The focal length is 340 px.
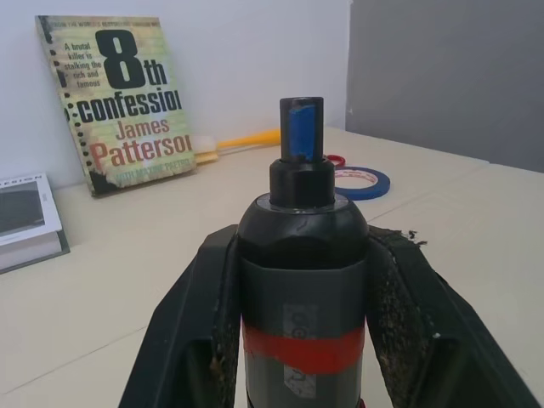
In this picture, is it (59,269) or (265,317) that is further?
(59,269)

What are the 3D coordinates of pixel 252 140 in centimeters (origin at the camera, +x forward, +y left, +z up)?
(62.8, 3.6, 12.7)

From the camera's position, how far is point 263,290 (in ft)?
0.261

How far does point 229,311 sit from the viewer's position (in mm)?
69

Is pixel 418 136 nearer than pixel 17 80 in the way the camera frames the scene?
No

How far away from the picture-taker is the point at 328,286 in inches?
3.00

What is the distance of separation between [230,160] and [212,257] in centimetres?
52.3

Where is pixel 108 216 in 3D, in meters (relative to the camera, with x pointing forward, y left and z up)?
(0.400, 0.196, -0.010)

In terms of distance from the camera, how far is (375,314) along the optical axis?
81 millimetres

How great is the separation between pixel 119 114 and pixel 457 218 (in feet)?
1.536

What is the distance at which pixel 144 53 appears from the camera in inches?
19.60

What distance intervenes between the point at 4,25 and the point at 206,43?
27.6 cm

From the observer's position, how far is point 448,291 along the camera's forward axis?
6.5 cm

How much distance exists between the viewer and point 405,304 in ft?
0.212

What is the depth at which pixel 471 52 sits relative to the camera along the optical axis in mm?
554

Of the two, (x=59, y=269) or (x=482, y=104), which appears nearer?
(x=59, y=269)

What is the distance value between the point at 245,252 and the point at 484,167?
20.88 inches
